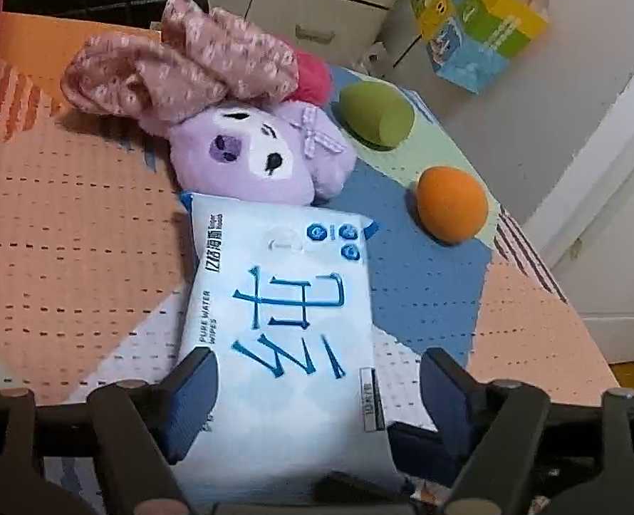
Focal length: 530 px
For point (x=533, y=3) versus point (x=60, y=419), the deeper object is point (x=533, y=3).
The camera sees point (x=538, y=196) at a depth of 82 centimetres.
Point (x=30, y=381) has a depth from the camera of 16 centimetres.
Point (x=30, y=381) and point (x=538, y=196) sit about 82 centimetres from each other.
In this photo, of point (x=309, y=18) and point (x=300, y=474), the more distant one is point (x=309, y=18).
